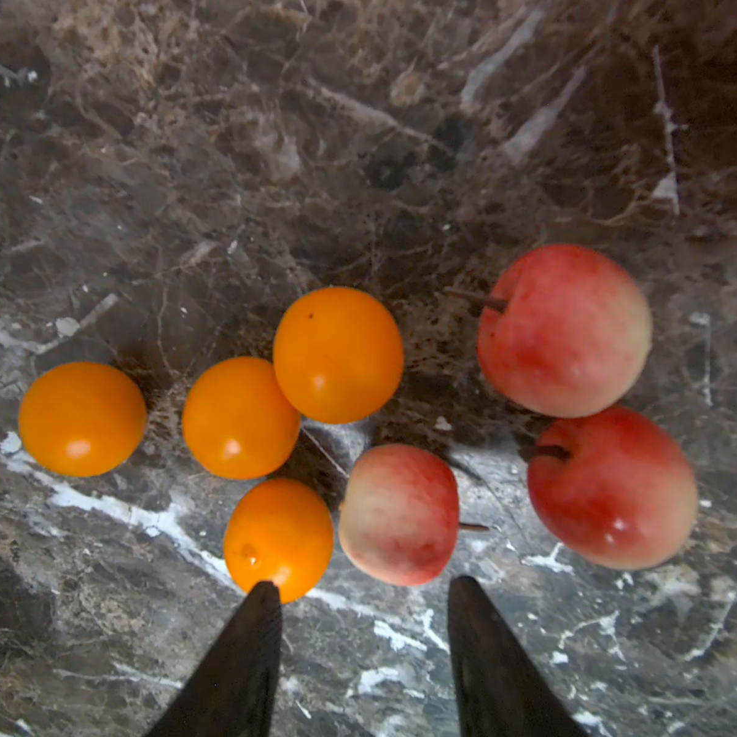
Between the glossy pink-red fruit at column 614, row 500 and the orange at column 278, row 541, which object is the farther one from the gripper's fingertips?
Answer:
the glossy pink-red fruit
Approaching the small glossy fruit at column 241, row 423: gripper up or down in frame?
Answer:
up
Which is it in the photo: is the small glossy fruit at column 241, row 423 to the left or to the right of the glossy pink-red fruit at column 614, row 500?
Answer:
left
